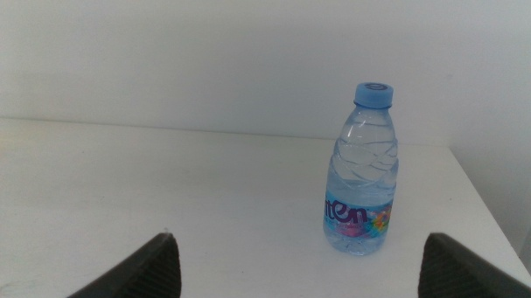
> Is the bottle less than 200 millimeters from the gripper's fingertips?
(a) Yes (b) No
b
